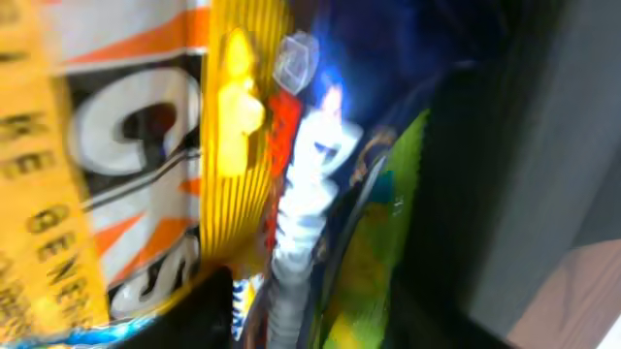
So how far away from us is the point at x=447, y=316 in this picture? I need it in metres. about 0.065 m
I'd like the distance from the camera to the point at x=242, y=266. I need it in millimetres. about 87 mm
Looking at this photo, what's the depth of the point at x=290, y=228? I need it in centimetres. about 7.6 cm
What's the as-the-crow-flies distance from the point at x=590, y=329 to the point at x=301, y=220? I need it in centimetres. about 35.5 cm
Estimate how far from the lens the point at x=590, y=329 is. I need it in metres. about 0.283 m
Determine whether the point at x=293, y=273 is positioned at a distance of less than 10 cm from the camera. yes
